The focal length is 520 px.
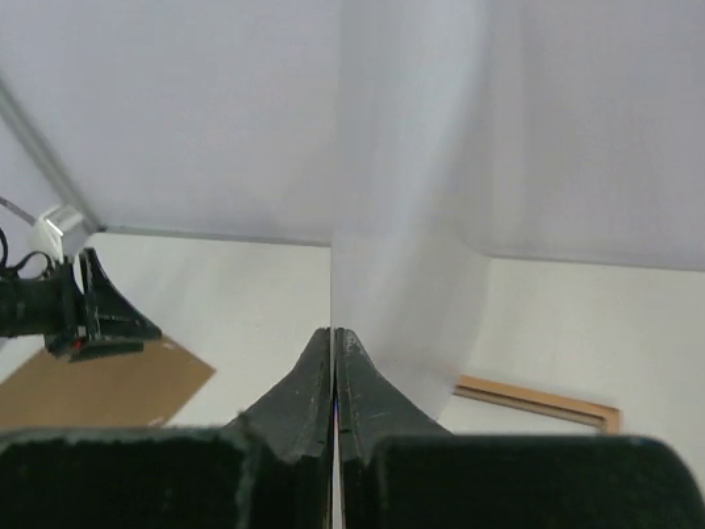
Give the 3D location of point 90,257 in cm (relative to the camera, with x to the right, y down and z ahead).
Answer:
(-26.6, -0.9, 51.3)

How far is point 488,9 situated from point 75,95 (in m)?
0.62

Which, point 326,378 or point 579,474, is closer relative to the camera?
point 579,474

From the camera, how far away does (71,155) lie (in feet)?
2.96

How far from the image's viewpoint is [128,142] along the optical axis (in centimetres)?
83.7

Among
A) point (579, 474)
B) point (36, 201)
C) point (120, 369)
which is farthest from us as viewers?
point (36, 201)

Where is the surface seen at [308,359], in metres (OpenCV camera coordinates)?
(-0.010, 0.021, 0.114)

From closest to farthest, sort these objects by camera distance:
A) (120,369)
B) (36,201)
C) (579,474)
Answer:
(579,474) → (120,369) → (36,201)

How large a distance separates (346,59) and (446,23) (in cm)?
12.7

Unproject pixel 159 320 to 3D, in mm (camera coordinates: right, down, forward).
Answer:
(-308, 86, 810)

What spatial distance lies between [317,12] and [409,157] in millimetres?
214

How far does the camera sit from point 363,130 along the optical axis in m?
0.70

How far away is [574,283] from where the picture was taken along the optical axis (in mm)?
739

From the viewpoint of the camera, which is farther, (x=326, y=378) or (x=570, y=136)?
(x=570, y=136)

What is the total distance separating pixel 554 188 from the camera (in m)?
0.69

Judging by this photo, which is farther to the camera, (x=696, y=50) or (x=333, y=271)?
(x=333, y=271)

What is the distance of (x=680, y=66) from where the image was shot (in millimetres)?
547

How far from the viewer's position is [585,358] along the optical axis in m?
0.66

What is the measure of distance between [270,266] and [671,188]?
0.58 meters

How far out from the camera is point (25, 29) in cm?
72.8

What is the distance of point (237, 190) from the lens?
0.85 m

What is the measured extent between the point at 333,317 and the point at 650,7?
52.1 centimetres

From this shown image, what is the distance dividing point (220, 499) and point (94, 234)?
1.08 m
